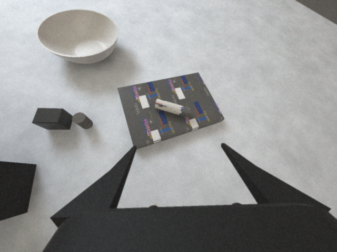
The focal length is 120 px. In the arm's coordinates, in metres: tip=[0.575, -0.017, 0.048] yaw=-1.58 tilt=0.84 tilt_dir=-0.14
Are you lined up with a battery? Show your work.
Battery: at (172, 107)
Going straight down, the gripper lands at: (166, 158)
Error right in the picture: about 0.010 m
Error up in the picture: about 0.087 m
Picture right, in the arm's axes = (cos(yaw), sin(yaw)) = (cos(-1.58), sin(-1.58)) = (-0.009, -1.000)
Picture up, in the arm's axes = (-sin(yaw), cos(yaw)) = (1.000, -0.009)
Move = error right * picture right + error up * picture up = 0.010 * (-0.009, -1.000) + 0.087 * (1.000, -0.009) = (0.087, -0.011) m
Goal = tip + move = (0.575, -0.017) + (0.087, -0.011) = (0.662, -0.028) m
Distance to move = sqrt(0.087^2 + (-0.011)^2) = 0.088 m
Lined up (within 0.02 m)? 0.088 >= 0.02, so no
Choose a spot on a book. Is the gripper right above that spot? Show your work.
Book: at (163, 122)
Going straight down, the gripper lands at: (166, 158)
Error right in the picture: about -0.006 m
Error up in the picture: about 0.065 m
Picture right, in the arm's axes = (cos(yaw), sin(yaw)) = (cos(-1.58), sin(-1.58)) = (-0.009, -1.000)
Picture up, in the arm's axes = (-sin(yaw), cos(yaw)) = (1.000, -0.009)
Move = error right * picture right + error up * picture up = -0.006 * (-0.009, -1.000) + 0.065 * (1.000, -0.009) = (0.065, 0.005) m
Goal = tip + move = (0.575, -0.017) + (0.065, 0.005) = (0.640, -0.012) m
Distance to move = sqrt(0.065^2 + 0.005^2) = 0.065 m
Lined up (within 0.02 m)? 0.065 >= 0.02, so no
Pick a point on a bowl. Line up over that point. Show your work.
Bowl: at (78, 35)
Going straight down, the gripper lands at: (166, 158)
Error right in the picture: about -0.205 m
Error up in the picture: about 0.287 m
Picture right, in the arm's axes = (cos(yaw), sin(yaw)) = (cos(-1.58), sin(-1.58)) = (-0.009, -1.000)
Picture up, in the arm's axes = (-sin(yaw), cos(yaw)) = (1.000, -0.009)
Move = error right * picture right + error up * picture up = -0.205 * (-0.009, -1.000) + 0.287 * (1.000, -0.009) = (0.289, 0.202) m
Goal = tip + move = (0.575, -0.017) + (0.289, 0.202) = (0.864, 0.185) m
Distance to move = sqrt(0.289^2 + 0.202^2) = 0.353 m
Lined up already (within 0.02 m)? 0.353 >= 0.02, so no
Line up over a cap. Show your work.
Cap: at (82, 120)
Going straight down, the gripper lands at: (166, 158)
Error right in the picture: about -0.139 m
Error up in the picture: about 0.058 m
Picture right, in the arm's axes = (cos(yaw), sin(yaw)) = (cos(-1.58), sin(-1.58)) = (-0.009, -1.000)
Picture up, in the arm's axes = (-sin(yaw), cos(yaw)) = (1.000, -0.009)
Move = error right * picture right + error up * picture up = -0.139 * (-0.009, -1.000) + 0.058 * (1.000, -0.009) = (0.059, 0.138) m
Goal = tip + move = (0.575, -0.017) + (0.059, 0.138) = (0.634, 0.121) m
Distance to move = sqrt(0.059^2 + 0.138^2) = 0.150 m
Lined up already (within 0.02 m)? 0.150 >= 0.02, so no
